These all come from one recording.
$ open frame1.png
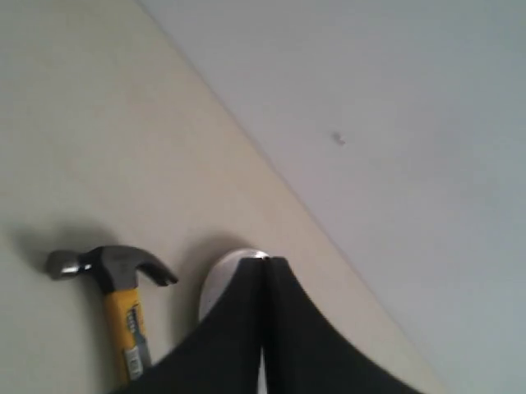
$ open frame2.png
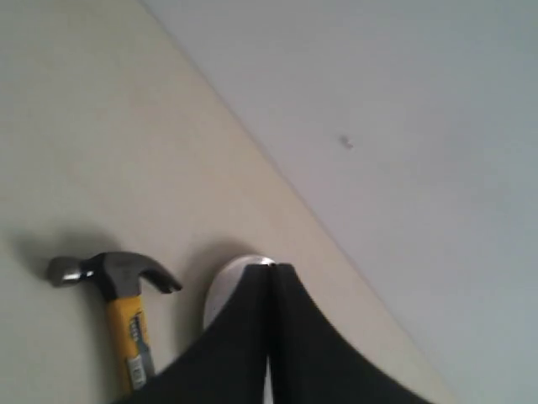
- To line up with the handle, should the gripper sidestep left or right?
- left
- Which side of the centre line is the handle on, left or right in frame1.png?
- left
